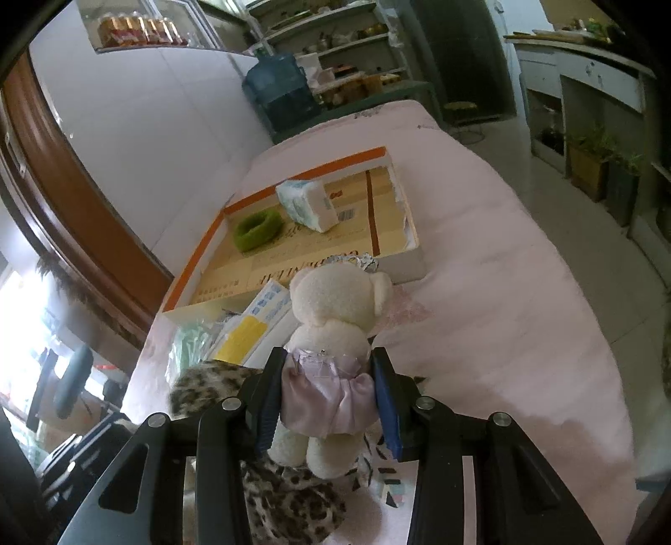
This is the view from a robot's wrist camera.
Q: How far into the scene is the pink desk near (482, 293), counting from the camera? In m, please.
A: 0.164
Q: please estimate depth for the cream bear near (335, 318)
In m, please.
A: 0.120
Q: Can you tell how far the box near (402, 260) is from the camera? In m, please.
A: 0.184
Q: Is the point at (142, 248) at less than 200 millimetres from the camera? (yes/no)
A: No
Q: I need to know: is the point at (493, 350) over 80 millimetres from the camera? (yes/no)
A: Yes
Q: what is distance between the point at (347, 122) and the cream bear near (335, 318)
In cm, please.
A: 69.0
